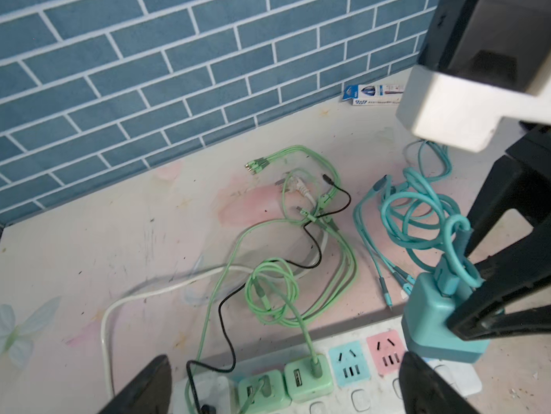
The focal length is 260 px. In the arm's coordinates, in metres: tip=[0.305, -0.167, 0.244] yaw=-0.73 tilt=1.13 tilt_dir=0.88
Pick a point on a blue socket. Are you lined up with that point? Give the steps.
Blue socket: pixel (346, 360)
Going straight down, the gripper lands at: (300, 405)
Offset right in the image ~ 0.049 m
Offset up in the image ~ 0.036 m
Image right, in the arm's axes = (cos(yaw), sin(yaw)) = (cos(-0.73), sin(-0.73)) = (0.745, -0.667)
Image up, in the arm's axes = (-sin(yaw), cos(yaw)) = (0.667, 0.745)
Move = offset right * image right + offset up * image up = 0.049 * (0.745, -0.667) + 0.036 * (0.667, 0.745) = (0.061, -0.006) m
Goal = tip + move = (0.305, -0.167) + (0.061, -0.006) = (0.366, -0.173) m
Length of the move = sqrt(0.061**2 + (-0.006)**2) = 0.061 m
Lined up (within 0.02 m)? 0.061 >= 0.02, so no
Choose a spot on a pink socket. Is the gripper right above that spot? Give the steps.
Pink socket: pixel (385, 352)
Going straight down, the gripper lands at: (300, 405)
Offset right in the image ~ 0.090 m
Offset up in the image ~ 0.042 m
Image right, in the arm's axes = (cos(yaw), sin(yaw)) = (cos(-0.73), sin(-0.73)) = (0.745, -0.667)
Image up, in the arm's axes = (-sin(yaw), cos(yaw)) = (0.667, 0.745)
Move = offset right * image right + offset up * image up = 0.090 * (0.745, -0.667) + 0.042 * (0.667, 0.745) = (0.095, -0.029) m
Goal = tip + move = (0.305, -0.167) + (0.095, -0.029) = (0.400, -0.196) m
Length of the move = sqrt(0.095**2 + (-0.029)**2) = 0.099 m
Lined up (within 0.02 m)? 0.099 >= 0.02, so no
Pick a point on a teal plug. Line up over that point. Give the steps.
Teal plug: pixel (429, 329)
Going straight down, the gripper lands at: (300, 405)
Offset right in the image ~ 0.078 m
Offset up in the image ~ 0.023 m
Image right, in the arm's axes = (cos(yaw), sin(yaw)) = (cos(-0.73), sin(-0.73)) = (0.745, -0.667)
Image up, in the arm's axes = (-sin(yaw), cos(yaw)) = (0.667, 0.745)
Move = offset right * image right + offset up * image up = 0.078 * (0.745, -0.667) + 0.023 * (0.667, 0.745) = (0.073, -0.035) m
Goal = tip + move = (0.305, -0.167) + (0.073, -0.035) = (0.378, -0.202) m
Length of the move = sqrt(0.073**2 + (-0.035)**2) = 0.081 m
Lined up already (within 0.02 m)? 0.081 >= 0.02, so no
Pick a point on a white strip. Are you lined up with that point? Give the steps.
White strip: pixel (357, 401)
Going straight down, the gripper lands at: (300, 405)
Offset right in the image ~ 0.054 m
Offset up in the image ~ 0.003 m
Image right, in the arm's axes = (cos(yaw), sin(yaw)) = (cos(-0.73), sin(-0.73)) = (0.745, -0.667)
Image up, in the arm's axes = (-sin(yaw), cos(yaw)) = (0.667, 0.745)
Move = offset right * image right + offset up * image up = 0.054 * (0.745, -0.667) + 0.003 * (0.667, 0.745) = (0.042, -0.034) m
Goal = tip + move = (0.305, -0.167) + (0.042, -0.034) = (0.347, -0.201) m
Length of the move = sqrt(0.042**2 + (-0.034)**2) = 0.054 m
Lined up (within 0.02 m)? 0.054 >= 0.02, so no
